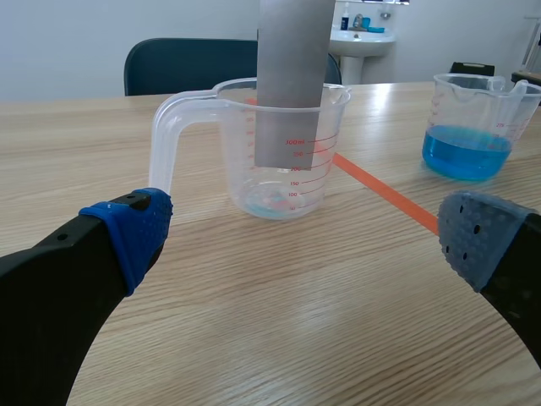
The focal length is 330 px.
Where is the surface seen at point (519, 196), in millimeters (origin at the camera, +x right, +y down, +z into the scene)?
(229, -12, 306)

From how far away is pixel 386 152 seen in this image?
1.263 feet

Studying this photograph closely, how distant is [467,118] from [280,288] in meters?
0.233

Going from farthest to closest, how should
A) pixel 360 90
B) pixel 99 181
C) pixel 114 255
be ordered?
pixel 360 90
pixel 99 181
pixel 114 255

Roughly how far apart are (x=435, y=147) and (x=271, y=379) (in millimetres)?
278

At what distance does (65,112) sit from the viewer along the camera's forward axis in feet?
1.472

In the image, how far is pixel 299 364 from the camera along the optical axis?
0.150 meters

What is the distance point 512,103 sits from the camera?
0.274 metres

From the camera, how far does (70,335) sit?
0.232 ft

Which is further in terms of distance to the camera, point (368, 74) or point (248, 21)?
point (368, 74)

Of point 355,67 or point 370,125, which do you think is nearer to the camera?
point 370,125

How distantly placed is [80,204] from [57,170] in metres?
0.074

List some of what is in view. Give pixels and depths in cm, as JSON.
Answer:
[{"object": "metal plate", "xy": [292, 76], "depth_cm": 18.7}]

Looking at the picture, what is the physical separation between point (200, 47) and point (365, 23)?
182.5cm

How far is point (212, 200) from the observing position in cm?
27.1

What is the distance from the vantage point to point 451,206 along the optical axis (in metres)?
0.100

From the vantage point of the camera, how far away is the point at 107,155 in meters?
0.335

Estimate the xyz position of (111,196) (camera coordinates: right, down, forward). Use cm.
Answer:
(-13.1, -1.0, 26.7)
